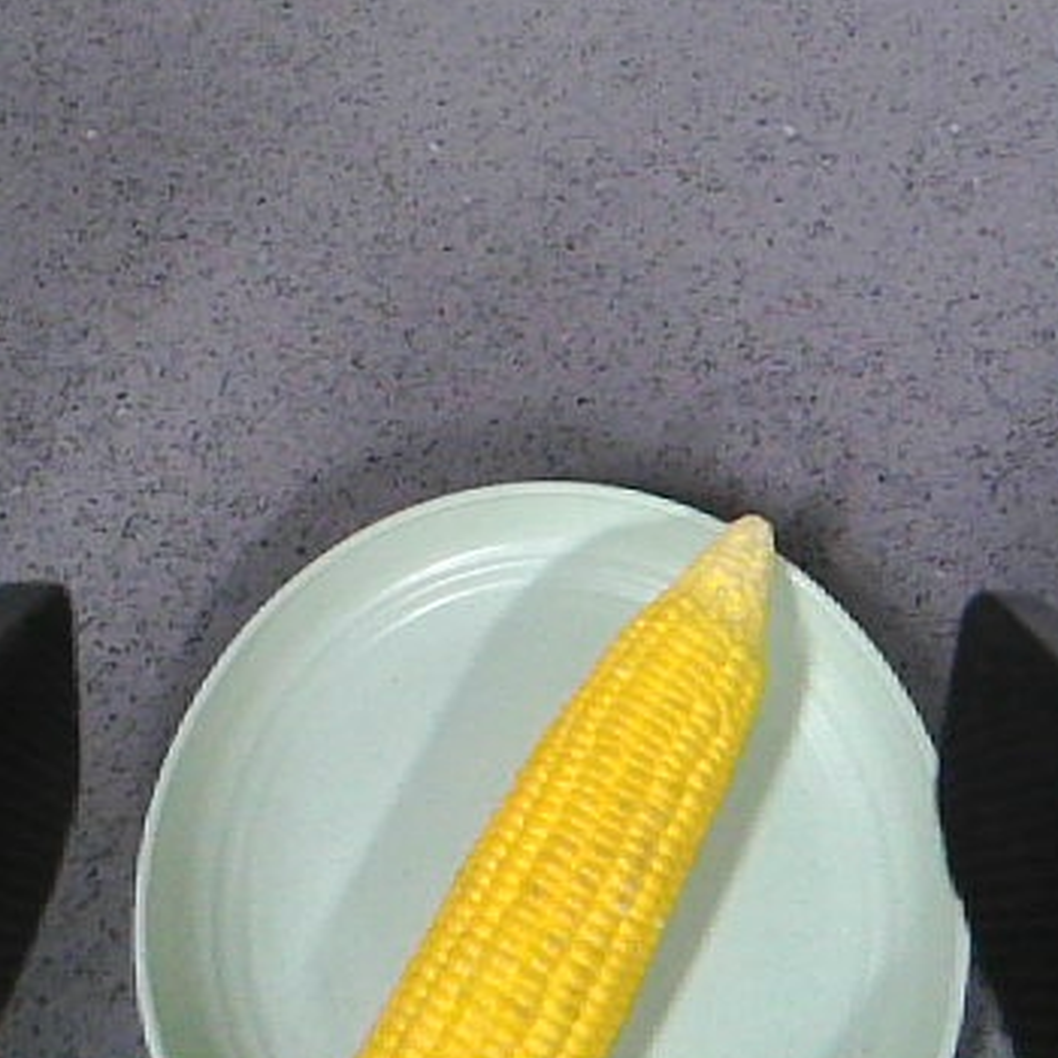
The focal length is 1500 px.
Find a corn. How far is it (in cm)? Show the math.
Pixel: (512, 999)
Edges: (514, 786), (683, 881)
Apparent span = √((683 − 514)² + (881 − 786)²) = 194 px
Physical span ≈ 4.3 cm
Distance from the camera = focal length × physical span / apparent span = 1500 × 4.3 / 194 = 33.2 cm
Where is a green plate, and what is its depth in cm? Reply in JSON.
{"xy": [352, 742], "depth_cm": 39.0}
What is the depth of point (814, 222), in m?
0.462
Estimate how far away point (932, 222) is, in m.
0.459
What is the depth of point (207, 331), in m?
0.460
